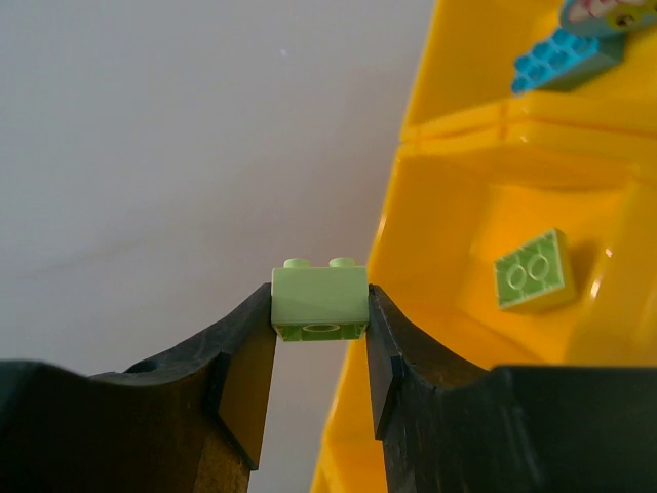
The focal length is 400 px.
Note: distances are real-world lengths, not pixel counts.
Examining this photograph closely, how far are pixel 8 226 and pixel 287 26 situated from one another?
308mm

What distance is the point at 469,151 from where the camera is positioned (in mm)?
202

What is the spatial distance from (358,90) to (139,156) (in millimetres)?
215

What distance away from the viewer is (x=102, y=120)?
35.3 cm

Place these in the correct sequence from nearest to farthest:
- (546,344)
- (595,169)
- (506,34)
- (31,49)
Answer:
(595,169), (546,344), (506,34), (31,49)

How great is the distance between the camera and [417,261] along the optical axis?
0.30 metres

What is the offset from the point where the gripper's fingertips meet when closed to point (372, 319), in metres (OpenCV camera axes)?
(0.016, 0.003, -0.032)

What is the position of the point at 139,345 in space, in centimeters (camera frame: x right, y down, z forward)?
(-19.4, 10.0, 39.2)

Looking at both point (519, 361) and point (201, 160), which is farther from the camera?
point (201, 160)

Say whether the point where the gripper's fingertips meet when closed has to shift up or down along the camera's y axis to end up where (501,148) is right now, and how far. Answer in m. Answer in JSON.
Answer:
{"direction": "up", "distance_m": 0.061}

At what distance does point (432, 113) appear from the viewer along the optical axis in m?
0.28

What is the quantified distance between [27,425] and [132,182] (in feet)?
1.23

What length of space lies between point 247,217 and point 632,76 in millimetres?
309

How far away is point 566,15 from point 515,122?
3.14 inches

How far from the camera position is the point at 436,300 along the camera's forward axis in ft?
1.01

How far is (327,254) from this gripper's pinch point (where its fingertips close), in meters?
0.27

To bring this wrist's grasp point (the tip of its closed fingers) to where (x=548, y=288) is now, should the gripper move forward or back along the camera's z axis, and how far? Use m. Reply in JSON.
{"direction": "forward", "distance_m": 0.050}

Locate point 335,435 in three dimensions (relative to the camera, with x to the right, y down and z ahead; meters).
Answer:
(-0.002, 0.147, 0.307)

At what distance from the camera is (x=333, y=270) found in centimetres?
13.4

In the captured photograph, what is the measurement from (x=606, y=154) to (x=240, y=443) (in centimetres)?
15.4

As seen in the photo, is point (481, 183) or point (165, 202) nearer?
point (481, 183)

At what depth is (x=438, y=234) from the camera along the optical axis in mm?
299

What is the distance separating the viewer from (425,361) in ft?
0.26

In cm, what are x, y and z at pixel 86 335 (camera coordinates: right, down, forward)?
(-23.9, 8.7, 38.0)

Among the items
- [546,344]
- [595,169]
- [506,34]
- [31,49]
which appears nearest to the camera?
[595,169]

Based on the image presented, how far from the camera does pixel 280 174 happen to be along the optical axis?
39.2 cm
